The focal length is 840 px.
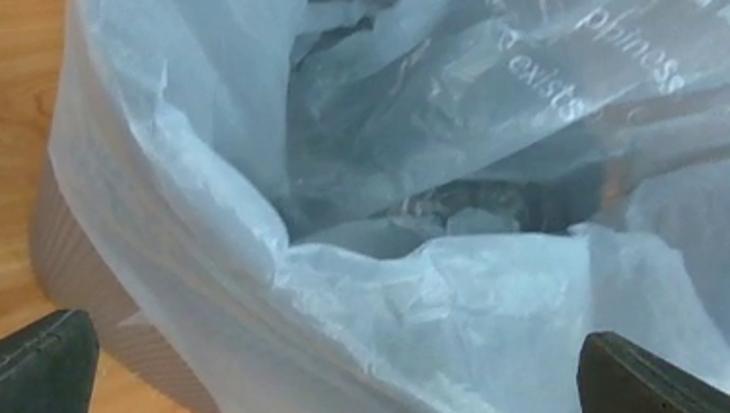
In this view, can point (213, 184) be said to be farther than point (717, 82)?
No

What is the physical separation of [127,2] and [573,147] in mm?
218

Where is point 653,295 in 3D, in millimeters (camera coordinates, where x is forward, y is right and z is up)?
(285, 97, -30)

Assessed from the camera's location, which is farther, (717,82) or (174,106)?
(717,82)

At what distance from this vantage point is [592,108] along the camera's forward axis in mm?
342

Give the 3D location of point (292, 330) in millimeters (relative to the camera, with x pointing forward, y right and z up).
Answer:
(216, -19, -32)

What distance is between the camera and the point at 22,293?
460mm

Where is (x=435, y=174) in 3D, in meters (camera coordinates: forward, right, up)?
(0.363, 0.030, 0.013)

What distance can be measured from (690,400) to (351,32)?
0.897ft

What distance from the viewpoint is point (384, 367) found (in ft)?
0.705

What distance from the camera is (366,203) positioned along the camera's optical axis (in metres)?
0.376

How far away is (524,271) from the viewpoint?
0.261 metres

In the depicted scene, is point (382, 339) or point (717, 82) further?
point (717, 82)

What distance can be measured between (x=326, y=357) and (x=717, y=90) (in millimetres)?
210

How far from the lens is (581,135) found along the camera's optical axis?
1.168 feet

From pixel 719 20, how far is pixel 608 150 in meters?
0.066

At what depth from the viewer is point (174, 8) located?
21.6cm

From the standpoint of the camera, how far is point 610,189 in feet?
1.203

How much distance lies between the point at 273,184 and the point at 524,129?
105 mm

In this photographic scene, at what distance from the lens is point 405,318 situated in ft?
0.741

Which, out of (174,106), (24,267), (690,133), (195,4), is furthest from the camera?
(24,267)

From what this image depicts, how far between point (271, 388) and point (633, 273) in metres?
0.131

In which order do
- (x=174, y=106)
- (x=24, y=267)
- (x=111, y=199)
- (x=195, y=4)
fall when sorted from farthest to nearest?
(x=24, y=267) > (x=111, y=199) > (x=195, y=4) > (x=174, y=106)
